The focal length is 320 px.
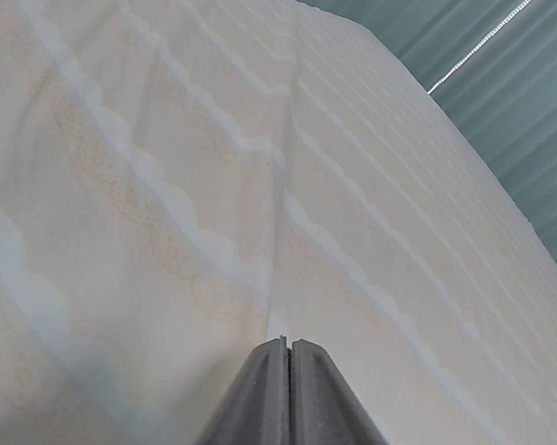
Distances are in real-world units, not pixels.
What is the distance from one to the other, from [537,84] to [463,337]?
1.326m

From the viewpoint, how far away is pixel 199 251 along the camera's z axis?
14.8 centimetres

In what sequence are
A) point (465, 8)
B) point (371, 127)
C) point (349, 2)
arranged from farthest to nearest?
point (349, 2) > point (465, 8) > point (371, 127)

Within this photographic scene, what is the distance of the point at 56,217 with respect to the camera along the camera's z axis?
115 mm

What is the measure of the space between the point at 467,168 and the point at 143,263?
759mm

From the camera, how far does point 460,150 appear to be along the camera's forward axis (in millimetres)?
764

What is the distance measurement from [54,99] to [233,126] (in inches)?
4.44

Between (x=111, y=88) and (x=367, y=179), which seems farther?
(x=367, y=179)

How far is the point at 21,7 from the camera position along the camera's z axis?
145mm

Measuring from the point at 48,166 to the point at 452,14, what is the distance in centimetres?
148.0

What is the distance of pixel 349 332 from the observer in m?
0.177

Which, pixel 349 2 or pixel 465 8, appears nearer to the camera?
pixel 465 8

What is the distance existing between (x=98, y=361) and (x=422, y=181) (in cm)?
39.4

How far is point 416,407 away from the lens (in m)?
0.175

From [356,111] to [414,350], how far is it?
288 mm

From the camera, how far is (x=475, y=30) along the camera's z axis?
1.033m

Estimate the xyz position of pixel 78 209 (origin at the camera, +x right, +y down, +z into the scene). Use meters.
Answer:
(-0.083, -0.004, 0.122)

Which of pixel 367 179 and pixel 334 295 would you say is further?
pixel 367 179

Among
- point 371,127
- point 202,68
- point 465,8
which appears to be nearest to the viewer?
point 202,68

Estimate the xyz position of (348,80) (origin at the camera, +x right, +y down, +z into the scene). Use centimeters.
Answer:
(10.4, -21.0, 44.4)

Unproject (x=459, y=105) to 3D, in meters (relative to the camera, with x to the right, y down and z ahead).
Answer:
(0.758, -0.476, 1.180)

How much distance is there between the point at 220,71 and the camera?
24.2 centimetres

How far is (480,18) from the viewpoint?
1003mm
